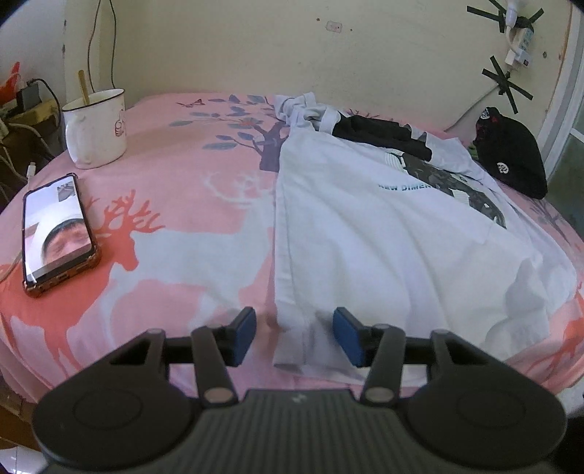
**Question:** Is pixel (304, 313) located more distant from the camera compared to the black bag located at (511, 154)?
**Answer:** No.

